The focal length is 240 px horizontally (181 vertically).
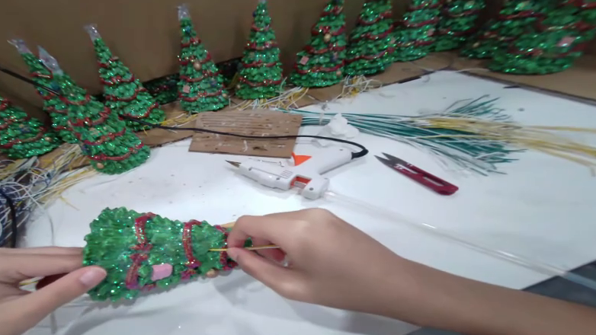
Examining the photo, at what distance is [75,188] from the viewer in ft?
0.91

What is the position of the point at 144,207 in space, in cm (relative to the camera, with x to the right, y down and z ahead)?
(-19.2, 6.4, 26.3)

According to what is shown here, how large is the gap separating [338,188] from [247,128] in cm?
19.6

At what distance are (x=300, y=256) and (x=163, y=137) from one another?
0.38m

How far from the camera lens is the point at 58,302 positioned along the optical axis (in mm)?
90

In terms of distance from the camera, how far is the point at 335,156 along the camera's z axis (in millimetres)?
346

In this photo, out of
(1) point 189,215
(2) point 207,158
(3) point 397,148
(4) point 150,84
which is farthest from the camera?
(4) point 150,84

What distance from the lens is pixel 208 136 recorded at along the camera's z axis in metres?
0.39

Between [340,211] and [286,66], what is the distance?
1.486 ft

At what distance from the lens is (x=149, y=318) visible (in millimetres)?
155

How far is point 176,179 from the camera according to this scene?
31.5cm

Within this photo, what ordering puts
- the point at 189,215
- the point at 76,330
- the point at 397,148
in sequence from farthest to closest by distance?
the point at 397,148 → the point at 189,215 → the point at 76,330

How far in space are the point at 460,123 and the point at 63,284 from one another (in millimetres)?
496

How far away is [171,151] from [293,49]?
1.248ft

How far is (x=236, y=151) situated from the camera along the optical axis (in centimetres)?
37.3

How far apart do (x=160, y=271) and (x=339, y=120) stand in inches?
14.25

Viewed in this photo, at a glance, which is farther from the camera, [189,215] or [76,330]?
[189,215]

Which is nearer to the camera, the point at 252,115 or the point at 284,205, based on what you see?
the point at 284,205

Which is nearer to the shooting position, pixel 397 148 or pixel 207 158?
pixel 207 158

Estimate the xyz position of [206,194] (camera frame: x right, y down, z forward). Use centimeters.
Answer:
(-11.5, 4.4, 29.5)

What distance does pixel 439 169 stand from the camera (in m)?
0.37

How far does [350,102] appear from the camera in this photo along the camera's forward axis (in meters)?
0.52

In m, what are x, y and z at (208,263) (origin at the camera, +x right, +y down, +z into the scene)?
(-0.068, 0.103, 0.171)
